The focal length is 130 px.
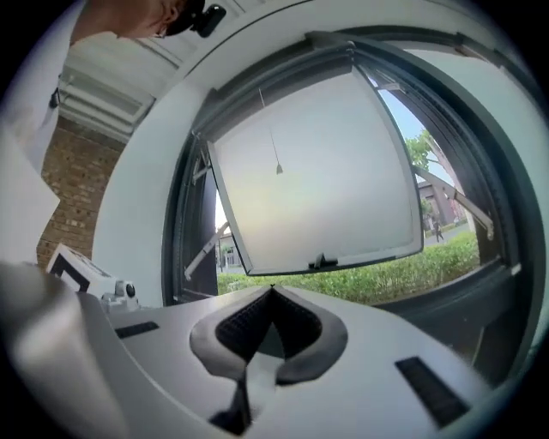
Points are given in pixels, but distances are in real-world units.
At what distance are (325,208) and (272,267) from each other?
14.54 inches

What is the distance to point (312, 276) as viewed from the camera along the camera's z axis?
1162 millimetres

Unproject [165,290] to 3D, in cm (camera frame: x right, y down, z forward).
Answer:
(-37.2, 24.0, 33.7)

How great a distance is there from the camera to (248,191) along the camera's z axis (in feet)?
1.950

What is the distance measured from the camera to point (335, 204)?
44.8cm

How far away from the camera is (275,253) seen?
0.586 m

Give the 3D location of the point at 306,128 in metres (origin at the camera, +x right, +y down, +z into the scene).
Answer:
(0.129, -0.367, 0.441)

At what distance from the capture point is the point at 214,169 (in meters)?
0.605

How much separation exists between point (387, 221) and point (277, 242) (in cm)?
44.4

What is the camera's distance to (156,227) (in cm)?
38.4

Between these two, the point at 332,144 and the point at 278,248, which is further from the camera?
the point at 278,248

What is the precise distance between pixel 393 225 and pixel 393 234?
0.114 ft

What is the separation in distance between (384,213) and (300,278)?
106.6 centimetres

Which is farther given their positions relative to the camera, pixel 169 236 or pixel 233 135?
pixel 233 135

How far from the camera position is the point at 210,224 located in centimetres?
57.0

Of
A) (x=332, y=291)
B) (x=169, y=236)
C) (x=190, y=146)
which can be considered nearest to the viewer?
(x=169, y=236)

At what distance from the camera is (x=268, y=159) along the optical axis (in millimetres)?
528
